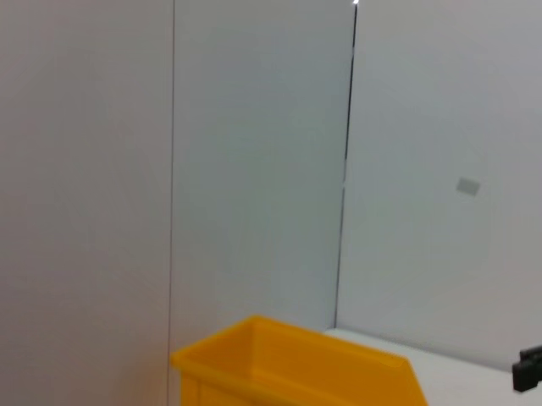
Report the depth value at the surface at (533, 278). In cm, please. No need to be exact. Write numbers in words. -> seventy-five centimetres
The surface at (181, 72) nearer to the lens than the surface at (100, 57)? -> no
Work out how far the surface at (280, 240) is from the camera's viewpoint. In cm, please. No need to be exact. Write numbers in words. -> seventy-four centimetres
Could you estimate how far the surface at (48, 88) is from the camera? In cm, please. No need to be exact. Write numbers in words. -> forty-two centimetres
Say the depth of the surface at (377, 98). In cm, please. No need to be exact. Write numbers in words. -> eighty-four centimetres
The surface at (478, 299) — depth? In cm, please. No need to be exact. Write numbers in words. -> seventy-nine centimetres
